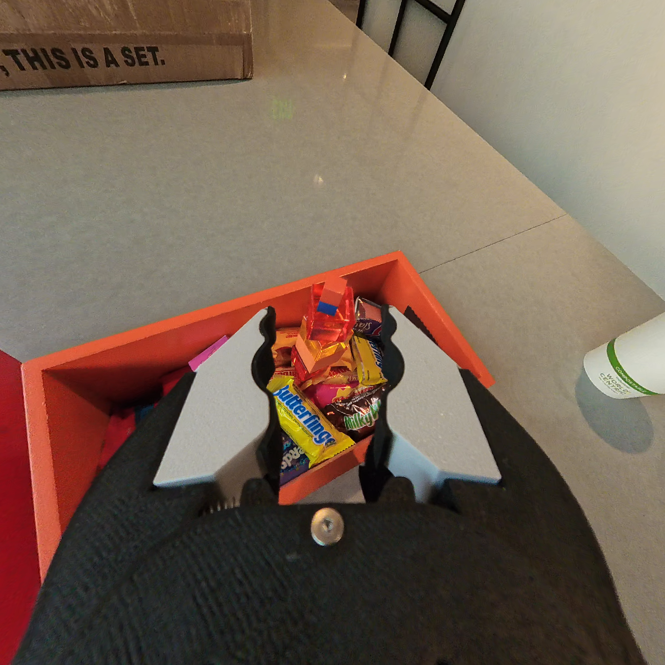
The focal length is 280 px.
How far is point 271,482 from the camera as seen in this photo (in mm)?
179

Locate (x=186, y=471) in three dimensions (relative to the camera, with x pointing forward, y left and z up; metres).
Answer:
(0.063, 0.033, -0.031)

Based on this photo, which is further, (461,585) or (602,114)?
(602,114)

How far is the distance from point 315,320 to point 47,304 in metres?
0.280

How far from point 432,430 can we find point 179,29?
625 millimetres

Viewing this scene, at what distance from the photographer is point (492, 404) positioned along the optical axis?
79 millimetres

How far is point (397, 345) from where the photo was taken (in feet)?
0.336

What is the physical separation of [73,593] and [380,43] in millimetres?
3191

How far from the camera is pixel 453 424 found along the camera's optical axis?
74 millimetres

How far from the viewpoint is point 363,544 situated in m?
0.048

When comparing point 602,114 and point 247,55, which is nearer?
point 247,55

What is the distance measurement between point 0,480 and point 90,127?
44.6 cm

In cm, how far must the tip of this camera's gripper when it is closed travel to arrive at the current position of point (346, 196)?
31.8

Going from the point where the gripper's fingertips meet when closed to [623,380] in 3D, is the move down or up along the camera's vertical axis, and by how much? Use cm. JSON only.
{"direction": "down", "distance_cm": 6.6}

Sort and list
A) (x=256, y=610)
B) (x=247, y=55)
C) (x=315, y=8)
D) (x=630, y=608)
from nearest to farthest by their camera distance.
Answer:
(x=256, y=610) → (x=630, y=608) → (x=247, y=55) → (x=315, y=8)

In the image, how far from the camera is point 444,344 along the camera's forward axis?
0.214 m

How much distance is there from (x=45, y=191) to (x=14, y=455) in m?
0.306

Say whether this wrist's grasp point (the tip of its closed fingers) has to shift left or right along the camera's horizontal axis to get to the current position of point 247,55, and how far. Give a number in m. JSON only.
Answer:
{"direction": "left", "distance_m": 0.142}

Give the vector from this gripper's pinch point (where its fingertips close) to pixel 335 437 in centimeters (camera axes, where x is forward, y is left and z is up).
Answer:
(5.3, -0.4, -9.1)

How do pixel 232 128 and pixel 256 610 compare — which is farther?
pixel 232 128

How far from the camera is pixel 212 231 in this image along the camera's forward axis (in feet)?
1.105

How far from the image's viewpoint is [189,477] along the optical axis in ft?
0.202

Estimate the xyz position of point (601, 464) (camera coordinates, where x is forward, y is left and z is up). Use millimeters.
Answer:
(289, -279, -137)

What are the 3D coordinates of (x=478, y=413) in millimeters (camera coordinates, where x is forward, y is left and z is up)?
(77, -40, -22)

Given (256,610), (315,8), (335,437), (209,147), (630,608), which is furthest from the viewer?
(315,8)

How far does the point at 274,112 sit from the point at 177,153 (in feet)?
0.631

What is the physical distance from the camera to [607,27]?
1.247m
